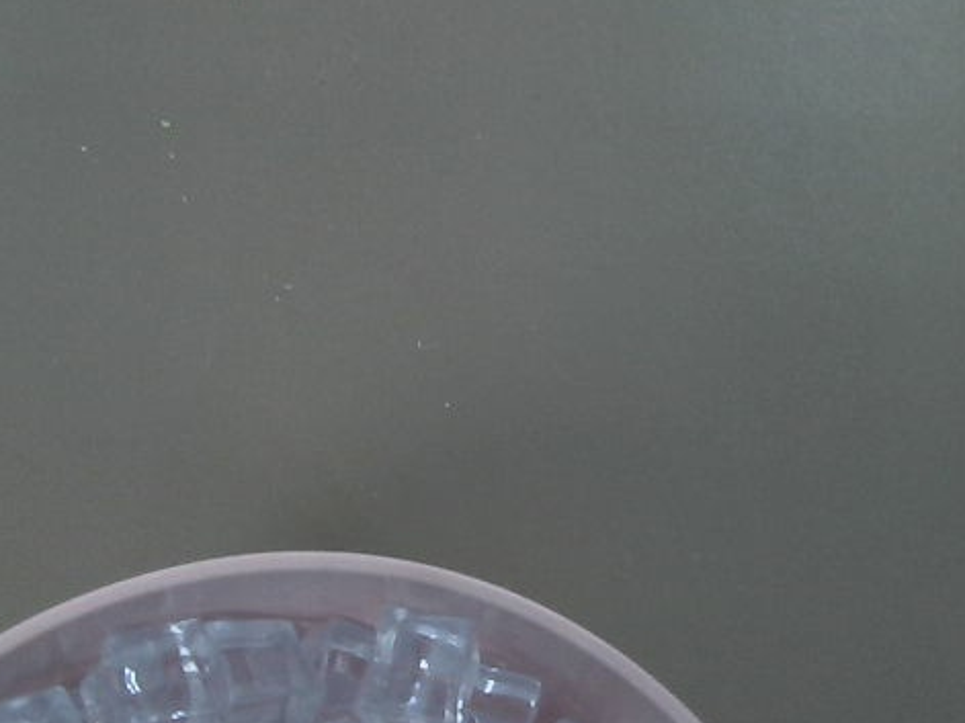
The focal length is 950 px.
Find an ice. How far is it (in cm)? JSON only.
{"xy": [421, 678], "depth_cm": 20.2}
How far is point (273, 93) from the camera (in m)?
0.297
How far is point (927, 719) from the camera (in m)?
0.281
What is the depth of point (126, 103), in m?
0.292
